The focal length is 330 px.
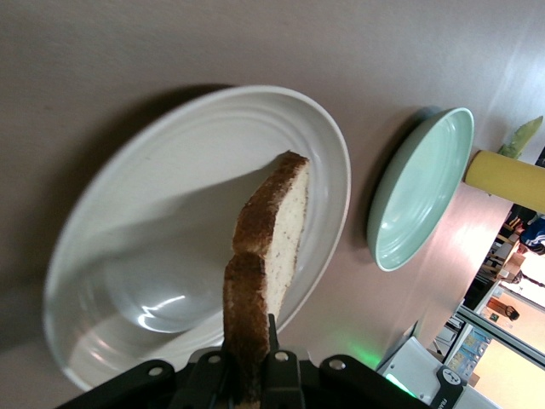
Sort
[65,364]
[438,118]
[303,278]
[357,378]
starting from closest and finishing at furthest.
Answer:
[357,378]
[65,364]
[303,278]
[438,118]

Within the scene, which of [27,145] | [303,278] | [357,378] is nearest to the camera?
[357,378]

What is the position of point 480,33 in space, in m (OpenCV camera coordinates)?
(0.221, -0.187, 0.351)

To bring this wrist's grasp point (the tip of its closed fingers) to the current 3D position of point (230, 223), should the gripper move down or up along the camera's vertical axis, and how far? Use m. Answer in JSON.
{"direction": "up", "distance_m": 0.053}

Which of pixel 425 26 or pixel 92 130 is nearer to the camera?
pixel 92 130

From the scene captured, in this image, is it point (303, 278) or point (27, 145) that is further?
point (303, 278)

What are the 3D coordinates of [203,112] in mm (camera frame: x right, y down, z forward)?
(-32, -43, 146)

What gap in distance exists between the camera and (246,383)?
0.385 ft

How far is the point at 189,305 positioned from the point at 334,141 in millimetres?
138

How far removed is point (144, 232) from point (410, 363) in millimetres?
740

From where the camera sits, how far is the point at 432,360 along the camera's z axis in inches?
28.48

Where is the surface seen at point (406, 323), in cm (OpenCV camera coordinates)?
(29.4, 25.8, 73.5)

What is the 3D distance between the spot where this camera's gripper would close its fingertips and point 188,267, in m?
0.058

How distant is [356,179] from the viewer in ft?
0.987

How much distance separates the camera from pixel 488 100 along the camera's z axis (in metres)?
0.461

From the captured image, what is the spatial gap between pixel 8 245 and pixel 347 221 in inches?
10.35

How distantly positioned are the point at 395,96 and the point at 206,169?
0.196 metres

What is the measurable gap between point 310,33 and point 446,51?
0.196 m

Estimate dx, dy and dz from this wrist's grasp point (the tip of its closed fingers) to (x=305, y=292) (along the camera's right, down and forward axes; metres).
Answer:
(0.035, 0.007, 0.107)

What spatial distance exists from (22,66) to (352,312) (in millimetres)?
432

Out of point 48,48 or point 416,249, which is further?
point 416,249

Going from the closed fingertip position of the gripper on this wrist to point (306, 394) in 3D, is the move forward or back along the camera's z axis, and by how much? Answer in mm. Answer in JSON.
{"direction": "back", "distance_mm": 57}

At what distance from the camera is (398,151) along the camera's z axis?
0.312 m

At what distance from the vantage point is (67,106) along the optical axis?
0.127 m

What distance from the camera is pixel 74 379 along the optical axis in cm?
15.0

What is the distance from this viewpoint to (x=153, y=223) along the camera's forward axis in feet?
0.541

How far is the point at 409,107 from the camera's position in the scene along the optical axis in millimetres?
312
